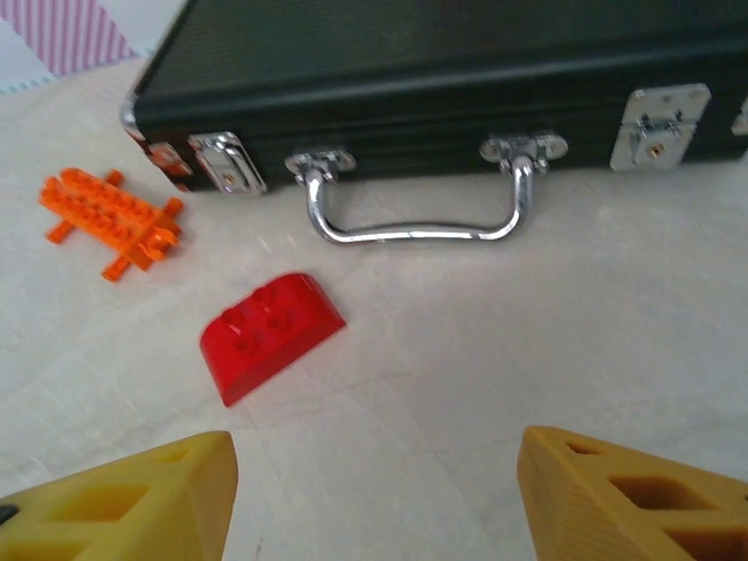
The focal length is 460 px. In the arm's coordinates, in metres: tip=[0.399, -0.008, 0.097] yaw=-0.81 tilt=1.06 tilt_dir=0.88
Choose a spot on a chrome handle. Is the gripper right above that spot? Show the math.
Chrome handle: at (523, 157)
Spot straight below the gripper: (426, 510)
Error right in the image ≈ 0.056 m
Error up in the image ≈ 0.136 m
Image right, in the arm's axes = (cos(yaw), sin(yaw)) = (cos(-0.81), sin(-0.81)) = (0.689, -0.724)
Image up, in the arm's axes = (-sin(yaw), cos(yaw)) = (0.724, 0.689)
Move = error right × image right + error up × image up = 0.056 × (0.689, -0.724) + 0.136 × (0.724, 0.689) = (0.137, 0.053) m
New position = tip + move = (0.399, -0.008) + (0.137, 0.053) = (0.536, 0.045) m
Length of the move = √(0.137² + 0.053²) = 0.147 m
Lined up (within 0.02 m)? 0.147 ≥ 0.02, so no
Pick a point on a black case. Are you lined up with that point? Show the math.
Black case: at (406, 84)
Spot straight below the gripper: (426, 510)
Error right in the image ≈ 0.010 m, ignoring height (the point only appears left of the landing spot because of the viewpoint)
Error up in the image ≈ 0.149 m
Image right, in the arm's axes = (cos(yaw), sin(yaw)) = (cos(-0.81), sin(-0.81)) = (0.689, -0.724)
Image up, in the arm's axes = (-sin(yaw), cos(yaw)) = (0.724, 0.689)
Move = error right × image right + error up × image up = 0.010 × (0.689, -0.724) + 0.149 × (0.724, 0.689) = (0.115, 0.095) m
New position = tip + move = (0.399, -0.008) + (0.115, 0.095) = (0.514, 0.087) m
Length of the move = √(0.115² + 0.095²) = 0.149 m
Lined up (within 0.02 m)? 0.149 ≥ 0.02, so no
